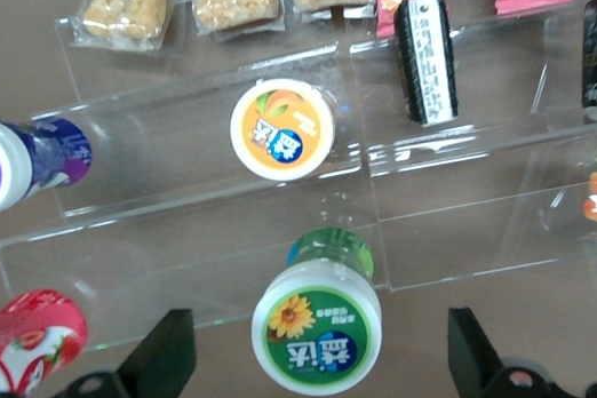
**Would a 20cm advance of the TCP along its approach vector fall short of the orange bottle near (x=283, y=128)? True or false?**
False

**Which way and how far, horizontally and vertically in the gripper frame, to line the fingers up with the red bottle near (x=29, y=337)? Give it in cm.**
To line the gripper up with the red bottle near (x=29, y=337) in its own frame, it should move 16.2cm to the left and 4.9cm down.

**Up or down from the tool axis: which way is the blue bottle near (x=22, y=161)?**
To aim directly at the blue bottle near (x=22, y=161), the end effector must shift, in its own frame, up.

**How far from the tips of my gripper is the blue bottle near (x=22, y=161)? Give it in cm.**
20.7cm away.

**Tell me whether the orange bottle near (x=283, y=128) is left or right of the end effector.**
Left, that's it.

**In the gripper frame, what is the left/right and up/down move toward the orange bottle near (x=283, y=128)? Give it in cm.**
The in-plane displacement from the gripper axis to the orange bottle near (x=283, y=128) amounts to 2.8cm to the left and 6.0cm up.

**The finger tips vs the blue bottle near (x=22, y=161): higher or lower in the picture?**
The finger tips are lower in the picture.

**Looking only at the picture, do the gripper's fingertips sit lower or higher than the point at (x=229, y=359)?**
The gripper's fingertips are higher in the picture.

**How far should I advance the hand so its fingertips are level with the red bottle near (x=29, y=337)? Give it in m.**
The red bottle near (x=29, y=337): 0.069m.

